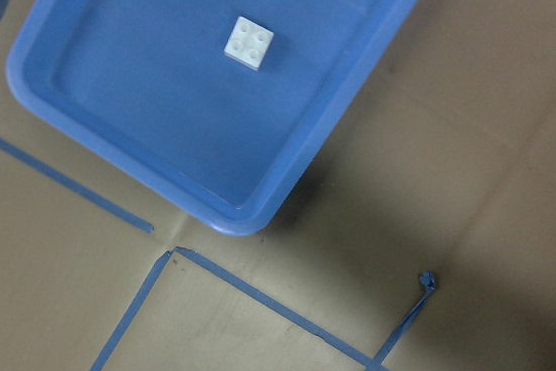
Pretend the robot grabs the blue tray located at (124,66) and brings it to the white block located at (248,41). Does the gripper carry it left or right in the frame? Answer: Right.
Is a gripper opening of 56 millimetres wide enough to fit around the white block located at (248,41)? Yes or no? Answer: Yes.
